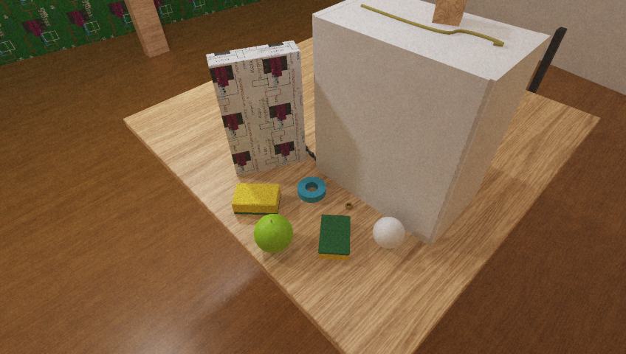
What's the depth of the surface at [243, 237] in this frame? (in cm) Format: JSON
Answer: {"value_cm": 77.4}
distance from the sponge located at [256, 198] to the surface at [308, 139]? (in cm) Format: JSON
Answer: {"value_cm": 28.8}
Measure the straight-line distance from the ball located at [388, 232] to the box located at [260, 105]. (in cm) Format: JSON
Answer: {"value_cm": 39.5}
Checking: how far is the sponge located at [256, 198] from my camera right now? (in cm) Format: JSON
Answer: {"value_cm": 80.5}
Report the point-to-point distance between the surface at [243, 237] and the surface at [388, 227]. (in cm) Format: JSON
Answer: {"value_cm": 31.9}
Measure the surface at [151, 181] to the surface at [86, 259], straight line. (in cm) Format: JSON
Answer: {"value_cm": 53.0}
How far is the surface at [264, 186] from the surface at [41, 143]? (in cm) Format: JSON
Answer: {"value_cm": 221.7}
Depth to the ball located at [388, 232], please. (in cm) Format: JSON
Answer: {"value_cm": 70.2}
